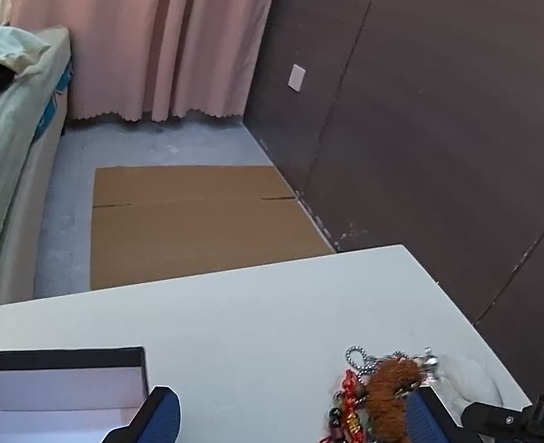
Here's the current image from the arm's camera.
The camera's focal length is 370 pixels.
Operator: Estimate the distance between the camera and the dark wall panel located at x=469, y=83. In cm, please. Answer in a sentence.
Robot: The depth is 65.0 cm.
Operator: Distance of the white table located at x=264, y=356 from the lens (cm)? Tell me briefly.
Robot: Depth: 23.0 cm.
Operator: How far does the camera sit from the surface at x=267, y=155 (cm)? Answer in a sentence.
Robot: The depth is 151.2 cm.
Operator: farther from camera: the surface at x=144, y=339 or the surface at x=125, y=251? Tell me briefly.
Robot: Farther: the surface at x=125, y=251
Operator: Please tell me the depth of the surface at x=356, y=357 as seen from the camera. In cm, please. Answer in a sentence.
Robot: The depth is 24.5 cm.
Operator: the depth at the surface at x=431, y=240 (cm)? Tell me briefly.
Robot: Estimated at 76.1 cm.
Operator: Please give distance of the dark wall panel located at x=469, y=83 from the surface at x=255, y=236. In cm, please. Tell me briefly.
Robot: Estimated: 69.6 cm.
